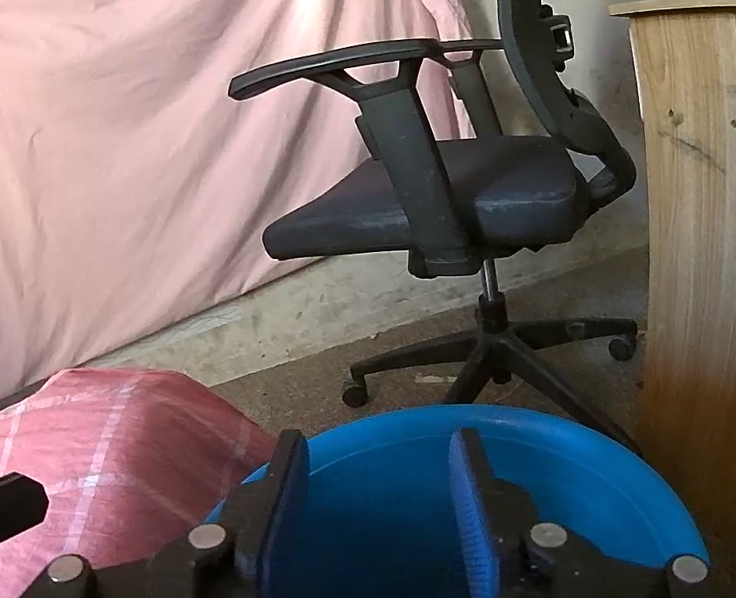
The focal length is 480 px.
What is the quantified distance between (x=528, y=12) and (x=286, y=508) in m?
0.50

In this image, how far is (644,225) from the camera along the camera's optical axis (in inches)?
51.30

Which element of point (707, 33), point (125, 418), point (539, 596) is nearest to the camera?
point (539, 596)

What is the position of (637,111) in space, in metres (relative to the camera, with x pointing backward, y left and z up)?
(-1.169, -0.781, 0.559)

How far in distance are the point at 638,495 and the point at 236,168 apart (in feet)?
3.35

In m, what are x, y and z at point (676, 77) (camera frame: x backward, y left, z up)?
(-0.402, -0.331, 0.247)

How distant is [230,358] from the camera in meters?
1.26

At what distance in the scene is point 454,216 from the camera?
491 mm

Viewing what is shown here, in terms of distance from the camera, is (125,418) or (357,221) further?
(357,221)

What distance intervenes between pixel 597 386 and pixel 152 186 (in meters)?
1.07

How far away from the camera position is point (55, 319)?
1.07m

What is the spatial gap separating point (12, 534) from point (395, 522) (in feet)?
0.82

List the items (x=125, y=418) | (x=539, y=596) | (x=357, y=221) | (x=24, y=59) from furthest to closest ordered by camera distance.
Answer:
(x=24, y=59), (x=357, y=221), (x=125, y=418), (x=539, y=596)

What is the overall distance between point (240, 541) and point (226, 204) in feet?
3.48

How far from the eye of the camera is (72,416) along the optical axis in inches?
11.46

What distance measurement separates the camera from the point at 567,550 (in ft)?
0.23

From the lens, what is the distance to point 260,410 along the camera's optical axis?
1.13 m

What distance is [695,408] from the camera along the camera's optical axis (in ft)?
1.73

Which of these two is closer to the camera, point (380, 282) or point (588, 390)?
point (588, 390)

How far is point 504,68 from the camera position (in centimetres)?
104.0

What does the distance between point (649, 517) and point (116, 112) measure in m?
1.17

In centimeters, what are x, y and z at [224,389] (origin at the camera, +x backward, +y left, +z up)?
(-125.3, 39.2, -24.3)

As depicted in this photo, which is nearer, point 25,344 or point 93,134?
point 93,134
